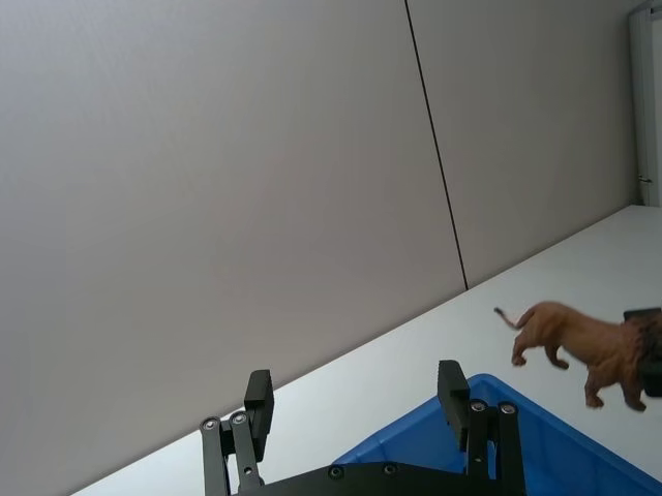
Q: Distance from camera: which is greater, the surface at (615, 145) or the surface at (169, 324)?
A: surface at (615, 145)
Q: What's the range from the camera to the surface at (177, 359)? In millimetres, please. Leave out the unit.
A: 512
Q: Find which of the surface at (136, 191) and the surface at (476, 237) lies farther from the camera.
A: surface at (476, 237)
